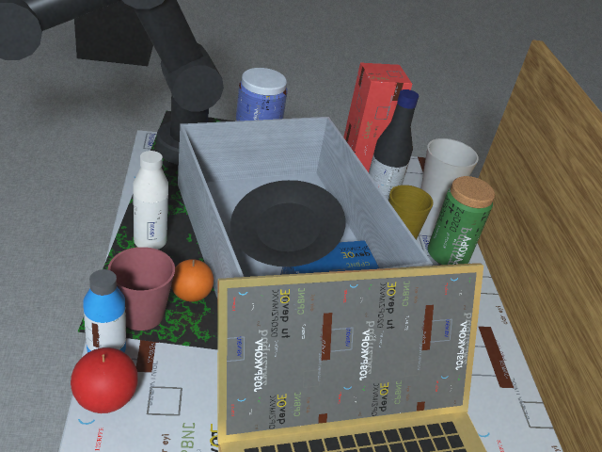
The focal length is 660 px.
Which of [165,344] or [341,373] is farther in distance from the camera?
[165,344]

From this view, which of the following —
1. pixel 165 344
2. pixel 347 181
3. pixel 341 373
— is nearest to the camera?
pixel 341 373

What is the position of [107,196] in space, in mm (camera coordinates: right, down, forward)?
(-705, -108, 2393)

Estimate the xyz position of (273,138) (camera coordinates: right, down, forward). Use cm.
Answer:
(-4.8, -15.0, 112.8)

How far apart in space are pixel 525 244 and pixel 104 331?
28.88 inches

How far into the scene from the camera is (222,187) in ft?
3.716

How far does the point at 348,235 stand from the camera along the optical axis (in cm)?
108.3

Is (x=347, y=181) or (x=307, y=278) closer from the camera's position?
(x=307, y=278)

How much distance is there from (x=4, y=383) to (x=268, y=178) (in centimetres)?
104.0

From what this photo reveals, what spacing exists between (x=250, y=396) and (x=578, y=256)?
0.553m

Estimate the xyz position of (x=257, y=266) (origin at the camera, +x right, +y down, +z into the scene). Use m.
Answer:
(-0.066, 0.062, 0.992)

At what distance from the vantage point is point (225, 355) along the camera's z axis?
0.719 m

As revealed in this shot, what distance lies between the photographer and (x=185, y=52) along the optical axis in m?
1.051

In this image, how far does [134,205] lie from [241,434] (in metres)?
0.374

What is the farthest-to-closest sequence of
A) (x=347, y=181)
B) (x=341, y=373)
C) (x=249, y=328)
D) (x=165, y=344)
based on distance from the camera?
1. (x=347, y=181)
2. (x=165, y=344)
3. (x=341, y=373)
4. (x=249, y=328)

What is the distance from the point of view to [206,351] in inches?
33.76

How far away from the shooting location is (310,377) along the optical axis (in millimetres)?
756

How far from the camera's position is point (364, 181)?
103.1 cm

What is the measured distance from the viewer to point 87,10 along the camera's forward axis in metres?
0.962

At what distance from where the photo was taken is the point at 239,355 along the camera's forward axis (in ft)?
2.374

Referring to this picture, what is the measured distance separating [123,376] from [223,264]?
0.206 metres

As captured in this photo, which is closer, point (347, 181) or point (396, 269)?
point (396, 269)

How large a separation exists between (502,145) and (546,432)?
607 millimetres
